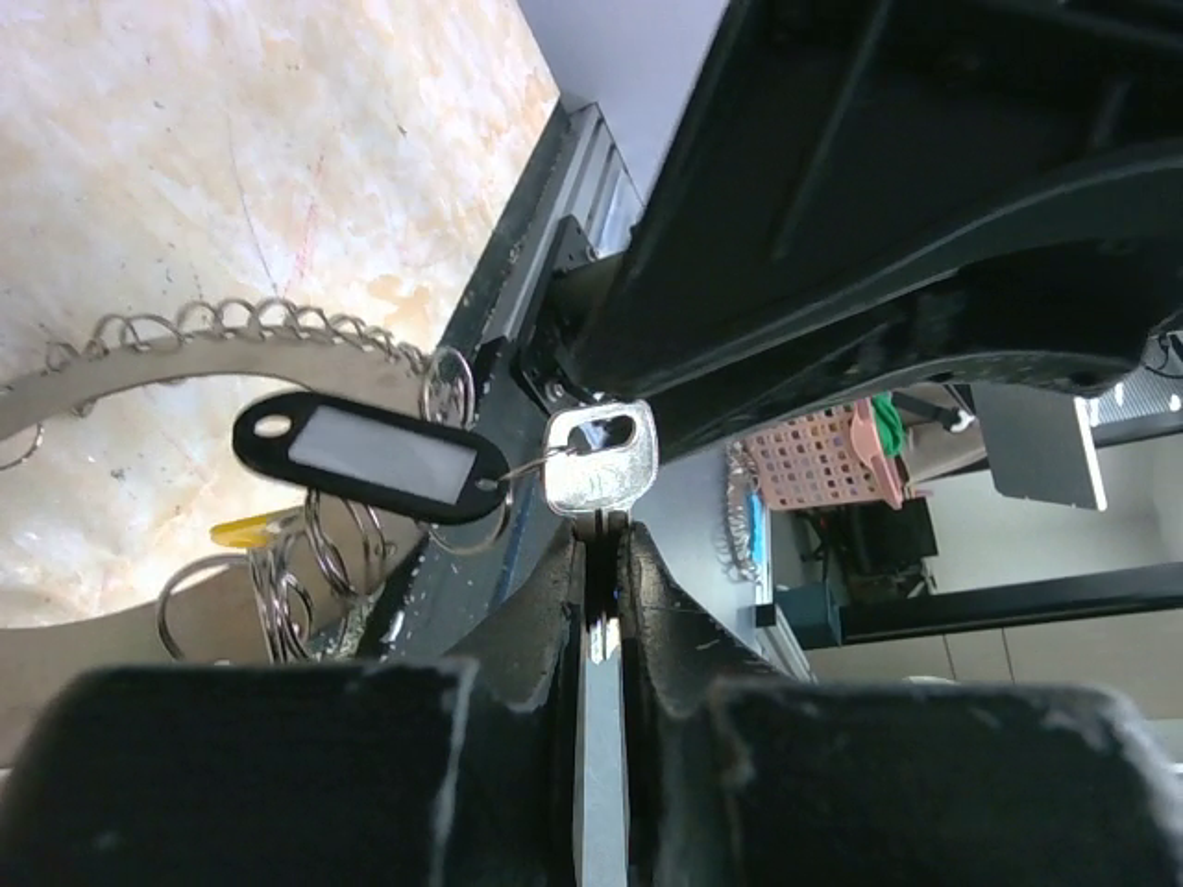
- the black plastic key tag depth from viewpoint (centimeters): 13
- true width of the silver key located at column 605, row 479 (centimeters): 2
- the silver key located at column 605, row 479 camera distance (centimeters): 13
